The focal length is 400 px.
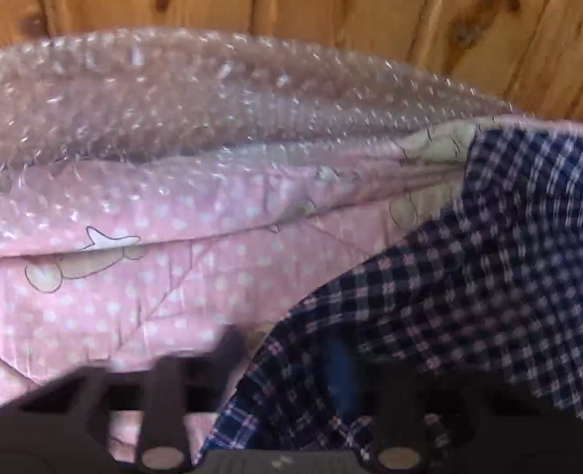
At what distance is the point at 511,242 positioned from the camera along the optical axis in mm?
170

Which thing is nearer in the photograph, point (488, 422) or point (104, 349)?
point (488, 422)

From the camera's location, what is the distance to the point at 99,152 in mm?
149

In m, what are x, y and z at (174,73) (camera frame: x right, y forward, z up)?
(-0.046, 0.144, 0.065)

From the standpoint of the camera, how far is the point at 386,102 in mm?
192

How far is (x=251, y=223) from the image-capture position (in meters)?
0.159

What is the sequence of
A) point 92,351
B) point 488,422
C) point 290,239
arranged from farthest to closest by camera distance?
point 290,239, point 92,351, point 488,422

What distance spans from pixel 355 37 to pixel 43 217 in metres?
0.169

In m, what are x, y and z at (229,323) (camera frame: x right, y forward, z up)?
(-0.022, 0.135, -0.030)

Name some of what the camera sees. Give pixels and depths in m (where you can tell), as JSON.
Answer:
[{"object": "navy checked shirt", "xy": [521, 303]}, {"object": "pink bear-print quilt", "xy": [93, 303], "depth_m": 0.132}]

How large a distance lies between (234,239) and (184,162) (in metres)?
0.039

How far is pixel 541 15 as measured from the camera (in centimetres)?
19.2

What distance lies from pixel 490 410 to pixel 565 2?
267mm

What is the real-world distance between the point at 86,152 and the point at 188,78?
0.052 meters

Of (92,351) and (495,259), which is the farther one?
(495,259)

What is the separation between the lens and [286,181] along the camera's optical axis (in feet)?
0.545

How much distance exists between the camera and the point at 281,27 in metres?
0.167

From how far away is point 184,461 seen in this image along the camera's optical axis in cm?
5.6
